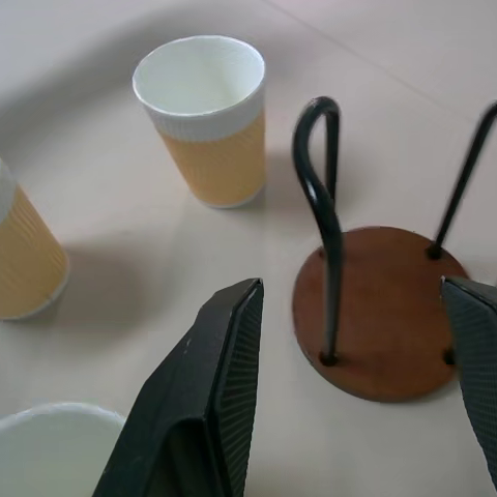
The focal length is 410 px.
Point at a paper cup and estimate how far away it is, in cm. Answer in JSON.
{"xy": [200, 85], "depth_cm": 26.6}
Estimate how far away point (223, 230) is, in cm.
27.1
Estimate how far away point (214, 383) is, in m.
0.063
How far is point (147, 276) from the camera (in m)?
0.252
